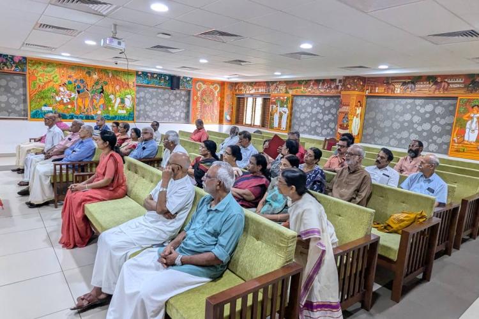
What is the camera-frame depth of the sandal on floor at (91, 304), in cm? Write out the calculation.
Opposite edges: (70, 310), (112, 295)
Physical size across the view ≈ 33.1 cm
Apparent size = √((112 − 70)² + (310 − 295)²) = 45 px
Focal length ≈ 310 px
Depth = focal length × physical size / apparent size = 310 × 33.1 / 45 = 228.0 cm
